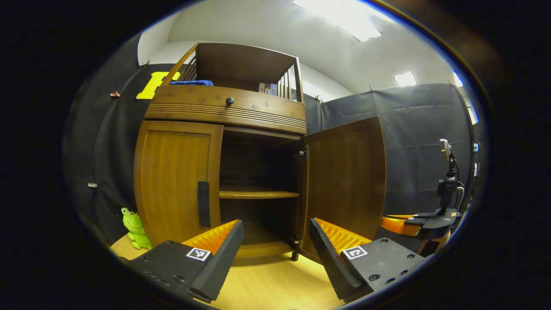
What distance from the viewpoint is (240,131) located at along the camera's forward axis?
0.426 metres

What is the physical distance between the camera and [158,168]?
0.299 m

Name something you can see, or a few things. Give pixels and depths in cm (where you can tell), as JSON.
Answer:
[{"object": "shelf", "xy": [258, 194], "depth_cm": 42.4}, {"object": "wooden shoe cabinet", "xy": [224, 107], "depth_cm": 40.0}, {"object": "green frog toy", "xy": [135, 224]}, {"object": "dark upright handle", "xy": [203, 204], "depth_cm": 32.7}]

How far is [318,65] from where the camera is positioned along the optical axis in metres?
1.793

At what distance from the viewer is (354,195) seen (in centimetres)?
28.9

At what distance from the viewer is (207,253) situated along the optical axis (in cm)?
6.2

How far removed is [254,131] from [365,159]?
1.123 ft

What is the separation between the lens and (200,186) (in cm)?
33.0

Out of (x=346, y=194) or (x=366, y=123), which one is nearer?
(x=366, y=123)

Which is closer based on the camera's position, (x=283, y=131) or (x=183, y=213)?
(x=183, y=213)

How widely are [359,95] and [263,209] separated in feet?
4.761

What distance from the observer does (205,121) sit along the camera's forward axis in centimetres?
37.9

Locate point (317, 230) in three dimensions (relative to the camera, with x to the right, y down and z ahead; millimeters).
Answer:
(43, 84, 114)

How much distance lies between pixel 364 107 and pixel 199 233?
5.039 feet

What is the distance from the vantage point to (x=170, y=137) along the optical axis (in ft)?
1.058

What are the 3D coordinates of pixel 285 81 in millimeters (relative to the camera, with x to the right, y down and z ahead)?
(79, -610, 853)

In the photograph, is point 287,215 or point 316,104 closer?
point 287,215

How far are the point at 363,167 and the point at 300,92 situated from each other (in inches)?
18.60
